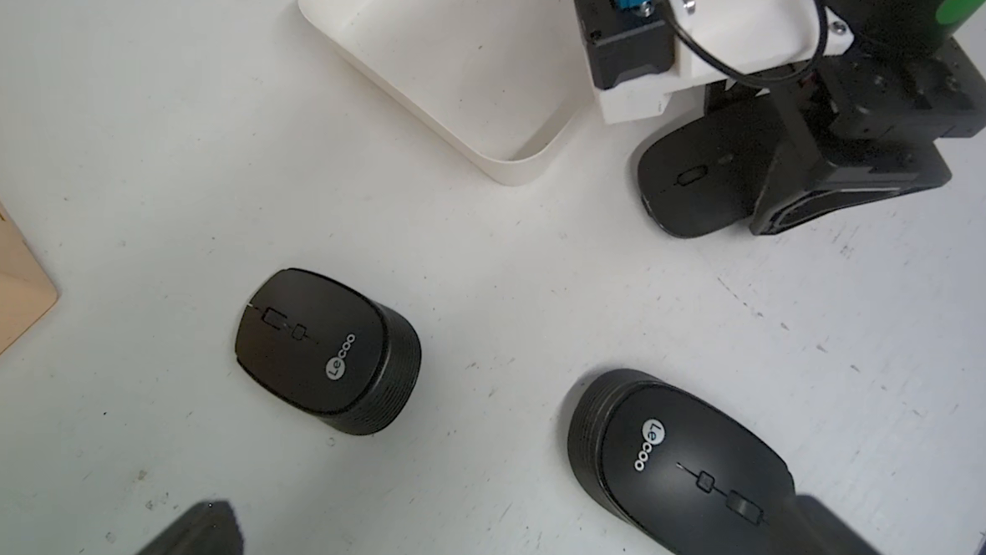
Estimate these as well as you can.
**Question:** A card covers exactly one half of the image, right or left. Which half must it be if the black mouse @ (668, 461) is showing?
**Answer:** left

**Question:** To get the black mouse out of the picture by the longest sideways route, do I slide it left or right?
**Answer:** left

